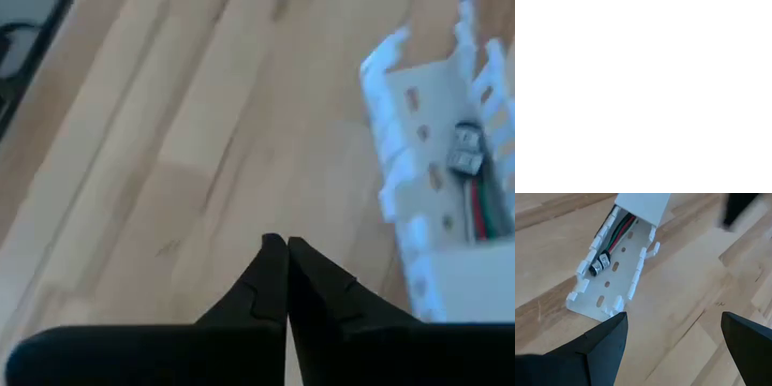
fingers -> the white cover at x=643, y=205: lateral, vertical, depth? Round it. Left: 3 cm, up: 8 cm and forward: 10 cm.
